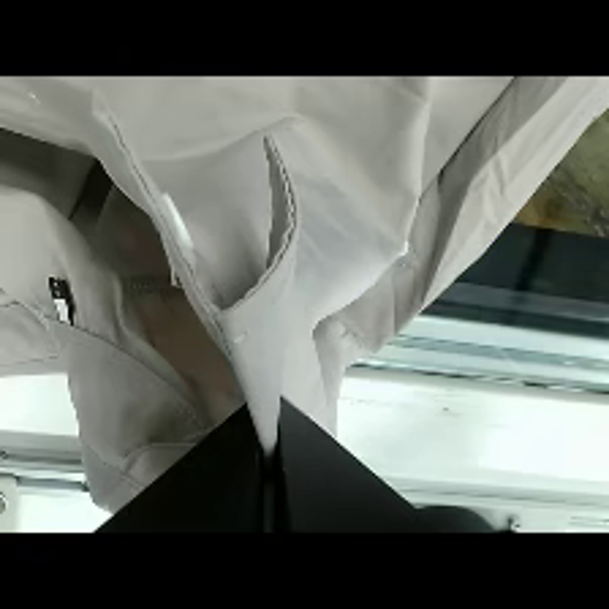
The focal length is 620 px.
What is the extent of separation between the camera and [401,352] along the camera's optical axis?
406 mm

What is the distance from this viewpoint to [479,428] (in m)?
0.434

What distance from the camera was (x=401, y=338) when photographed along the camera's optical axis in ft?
1.321

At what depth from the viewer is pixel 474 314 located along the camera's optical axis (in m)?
0.399

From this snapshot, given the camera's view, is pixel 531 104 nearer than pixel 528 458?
Yes

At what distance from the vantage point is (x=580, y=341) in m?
0.413

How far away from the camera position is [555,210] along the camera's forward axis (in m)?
0.373

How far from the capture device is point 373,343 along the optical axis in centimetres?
39.5

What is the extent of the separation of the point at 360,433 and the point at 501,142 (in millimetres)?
204

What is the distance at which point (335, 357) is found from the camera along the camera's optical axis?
0.389 metres

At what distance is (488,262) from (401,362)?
8.3 cm

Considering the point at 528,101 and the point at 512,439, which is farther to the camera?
the point at 512,439

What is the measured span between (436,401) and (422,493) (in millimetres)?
75

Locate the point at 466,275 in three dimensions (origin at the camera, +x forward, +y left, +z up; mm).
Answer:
(387, -126, 39)

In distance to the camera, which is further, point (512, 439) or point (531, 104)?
point (512, 439)

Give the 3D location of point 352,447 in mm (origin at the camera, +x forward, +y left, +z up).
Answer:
(429, -61, -75)

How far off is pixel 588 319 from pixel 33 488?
383 mm

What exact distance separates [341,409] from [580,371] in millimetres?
164

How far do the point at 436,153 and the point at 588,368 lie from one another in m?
0.193

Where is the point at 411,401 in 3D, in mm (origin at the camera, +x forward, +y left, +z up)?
(421, -100, -42)

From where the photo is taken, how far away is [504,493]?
455 millimetres
